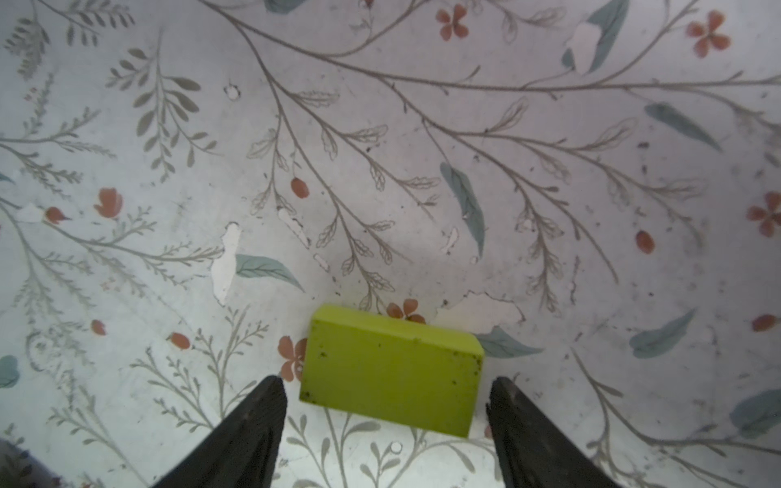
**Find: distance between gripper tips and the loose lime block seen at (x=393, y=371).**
9 mm

